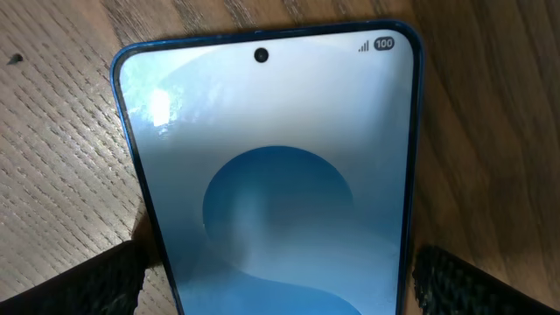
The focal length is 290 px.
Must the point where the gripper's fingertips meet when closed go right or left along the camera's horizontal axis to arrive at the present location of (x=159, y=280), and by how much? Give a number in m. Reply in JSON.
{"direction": "left", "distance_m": 0.043}

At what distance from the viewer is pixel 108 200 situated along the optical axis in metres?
0.090

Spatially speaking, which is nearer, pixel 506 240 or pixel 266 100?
pixel 266 100

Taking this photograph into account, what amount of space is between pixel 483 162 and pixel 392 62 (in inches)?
1.79

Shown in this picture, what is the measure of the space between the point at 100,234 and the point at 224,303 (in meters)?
0.048

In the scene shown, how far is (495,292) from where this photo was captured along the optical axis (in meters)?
0.064

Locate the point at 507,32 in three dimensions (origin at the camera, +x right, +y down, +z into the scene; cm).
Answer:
(5.9, -3.3, 7.4)

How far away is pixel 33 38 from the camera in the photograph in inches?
2.89

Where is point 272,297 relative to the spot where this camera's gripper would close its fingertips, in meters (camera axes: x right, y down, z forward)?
(-0.002, 0.014, 0.000)

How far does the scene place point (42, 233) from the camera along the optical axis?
0.094m

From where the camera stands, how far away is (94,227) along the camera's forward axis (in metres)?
0.093

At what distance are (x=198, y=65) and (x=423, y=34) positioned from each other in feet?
0.193

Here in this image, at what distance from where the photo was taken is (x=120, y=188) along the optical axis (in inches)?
3.49

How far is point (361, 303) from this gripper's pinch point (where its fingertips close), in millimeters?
32

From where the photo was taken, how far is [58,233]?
0.309 feet

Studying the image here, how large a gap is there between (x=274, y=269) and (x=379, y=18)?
0.079 meters

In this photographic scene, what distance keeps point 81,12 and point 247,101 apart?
0.156 feet

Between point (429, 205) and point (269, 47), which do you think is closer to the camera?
point (269, 47)

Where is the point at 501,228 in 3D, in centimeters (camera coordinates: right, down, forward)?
(7.5, 2.4, 9.5)

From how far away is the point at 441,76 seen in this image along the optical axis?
0.078 meters

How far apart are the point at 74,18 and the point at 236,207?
65mm

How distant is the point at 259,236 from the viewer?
0.088m

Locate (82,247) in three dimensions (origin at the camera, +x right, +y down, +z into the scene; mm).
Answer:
(-68, 31, 96)
